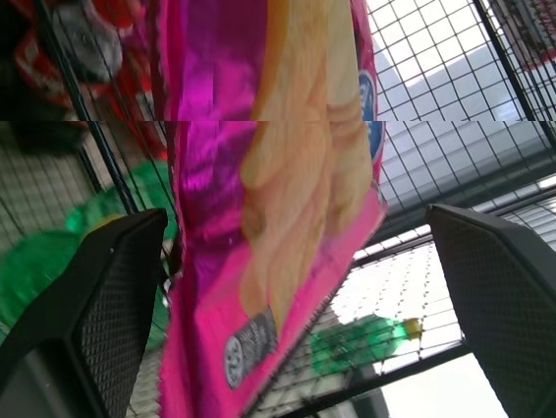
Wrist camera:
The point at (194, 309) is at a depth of 82 mm.
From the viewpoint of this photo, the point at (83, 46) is 279 mm away.
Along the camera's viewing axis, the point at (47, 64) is 271 mm out.
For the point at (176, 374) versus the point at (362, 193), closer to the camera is the point at (176, 374).
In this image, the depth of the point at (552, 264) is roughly 70 mm.
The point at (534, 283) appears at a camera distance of 66 mm.
